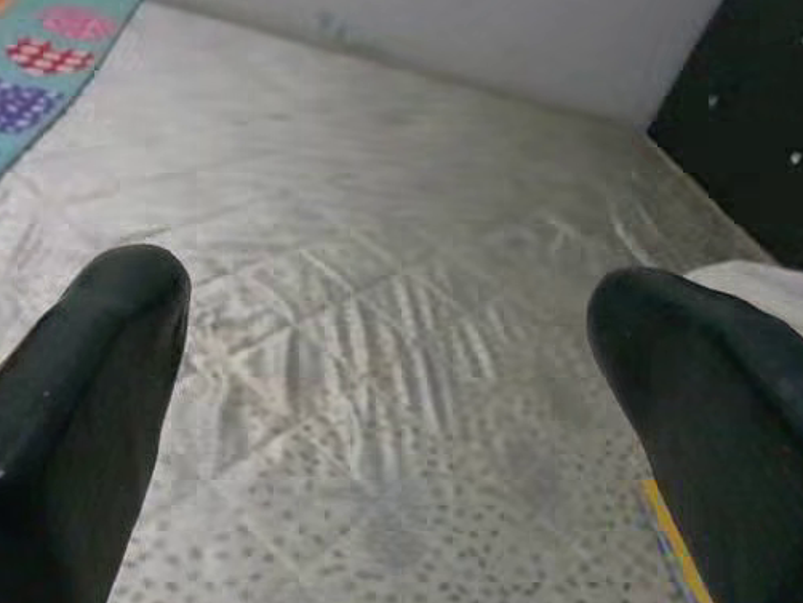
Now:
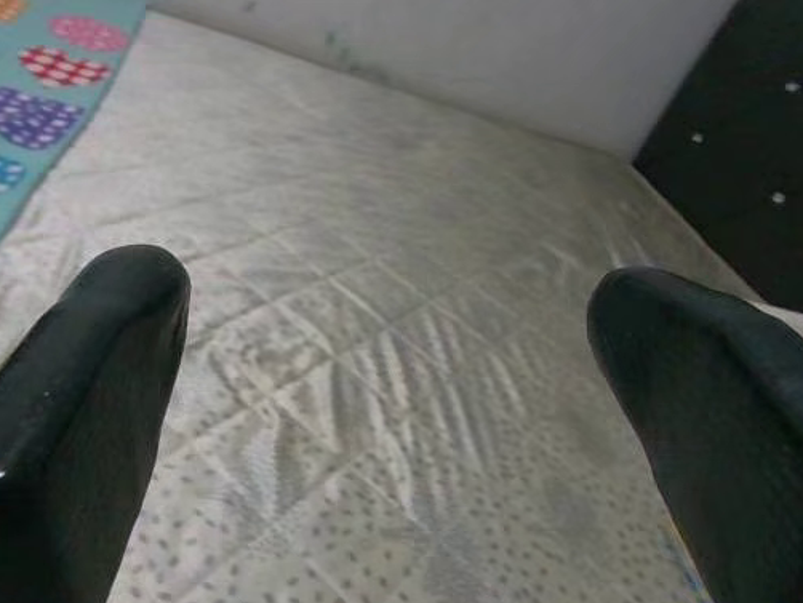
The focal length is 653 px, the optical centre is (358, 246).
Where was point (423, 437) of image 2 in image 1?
[379, 401]
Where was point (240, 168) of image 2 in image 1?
[219, 146]
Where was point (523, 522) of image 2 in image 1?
[478, 483]
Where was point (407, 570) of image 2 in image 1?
[345, 528]
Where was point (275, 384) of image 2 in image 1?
[229, 350]
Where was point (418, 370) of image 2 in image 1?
[383, 336]
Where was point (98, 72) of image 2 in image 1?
[83, 60]
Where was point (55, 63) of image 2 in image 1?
[41, 53]
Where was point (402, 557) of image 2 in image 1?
[341, 516]
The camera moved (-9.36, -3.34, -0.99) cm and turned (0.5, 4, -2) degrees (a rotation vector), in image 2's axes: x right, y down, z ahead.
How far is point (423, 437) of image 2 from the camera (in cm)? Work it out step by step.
Match in image 1: (379, 401)
Lens distortion: small
Without the rotation = (379, 401) rotated by (-0.5, -4, 2) degrees = (328, 407)
Disparity in x = 328 − 423 = -95 px
Pixels from centre = 328 − 358 = -30 px
Depth = (focal length × move right − pixels from centre × move ahead) / disparity = (653 × (-9.36) − (-30) × (-0.99)) / (-95) = (-6112.08 − 29.7) / (-95) = -6141.78 / (-95) = 64.7 cm
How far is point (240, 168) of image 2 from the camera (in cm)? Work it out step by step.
Match in image 1: (219, 146)
Lens distortion: small
Without the rotation = (219, 146) rotated by (-0.5, -4, 2) degrees = (174, 144)
Disparity in x = 174 − 240 = -66 px
Pixels from centre = 174 − 358 = -184 px
Depth = (focal length × move right − pixels from centre × move ahead) / disparity = (653 × (-9.36) − (-184) × (-0.99)) / (-66) = (-6112.08 − 182.16) / (-66) = -6294.24 / (-66) = 95.4 cm
